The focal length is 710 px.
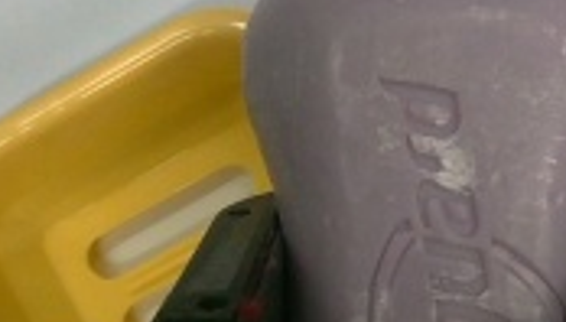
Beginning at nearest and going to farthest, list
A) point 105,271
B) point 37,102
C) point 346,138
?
1. point 346,138
2. point 37,102
3. point 105,271

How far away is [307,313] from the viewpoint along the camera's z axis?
0.252 feet

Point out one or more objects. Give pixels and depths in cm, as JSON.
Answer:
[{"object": "yellow soap dish", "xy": [30, 219], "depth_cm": 16.3}]

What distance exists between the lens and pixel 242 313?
6.8 centimetres

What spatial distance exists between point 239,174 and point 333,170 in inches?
3.42

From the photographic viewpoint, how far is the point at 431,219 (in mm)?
71

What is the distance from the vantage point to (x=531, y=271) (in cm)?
6.9

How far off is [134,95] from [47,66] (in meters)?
0.044

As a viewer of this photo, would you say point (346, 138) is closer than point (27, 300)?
Yes

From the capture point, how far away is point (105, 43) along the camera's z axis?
177 millimetres

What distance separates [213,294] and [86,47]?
12.1 cm

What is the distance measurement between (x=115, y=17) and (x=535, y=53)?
12.6cm

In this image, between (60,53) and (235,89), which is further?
(60,53)

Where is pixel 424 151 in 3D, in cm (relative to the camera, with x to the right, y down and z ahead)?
(1.5, -0.1, 7.2)

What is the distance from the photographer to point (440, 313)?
0.069 metres

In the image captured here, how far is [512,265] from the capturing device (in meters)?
0.069

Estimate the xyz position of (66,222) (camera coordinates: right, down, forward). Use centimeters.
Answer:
(-4.8, 1.4, 16.6)

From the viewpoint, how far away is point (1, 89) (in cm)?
18.1
